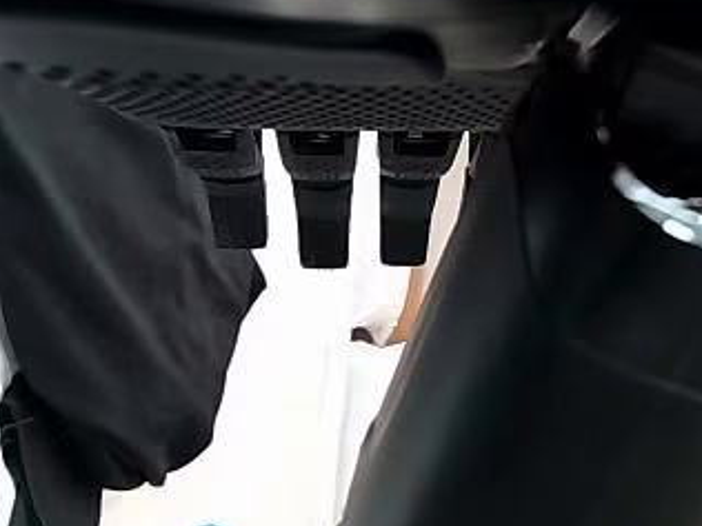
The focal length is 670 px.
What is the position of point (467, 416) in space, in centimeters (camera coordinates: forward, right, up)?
(6.8, 1.2, -1.6)

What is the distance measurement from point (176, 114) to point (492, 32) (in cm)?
4.3

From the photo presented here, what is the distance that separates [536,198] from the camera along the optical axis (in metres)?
0.064

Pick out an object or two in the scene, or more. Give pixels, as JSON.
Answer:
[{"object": "black garment", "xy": [98, 322]}]

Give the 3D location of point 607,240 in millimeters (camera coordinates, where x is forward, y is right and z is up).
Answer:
(57, 22, 2)

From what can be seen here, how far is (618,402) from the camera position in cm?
6.2

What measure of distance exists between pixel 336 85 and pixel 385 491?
0.048m

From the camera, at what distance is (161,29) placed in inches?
2.51

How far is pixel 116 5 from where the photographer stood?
61 mm

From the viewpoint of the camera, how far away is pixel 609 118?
6.2 cm

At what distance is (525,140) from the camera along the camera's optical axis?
67 millimetres

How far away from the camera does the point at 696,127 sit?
6.0 cm

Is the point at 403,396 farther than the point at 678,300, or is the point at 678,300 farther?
the point at 403,396

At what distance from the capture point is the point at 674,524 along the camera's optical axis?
0.065 metres
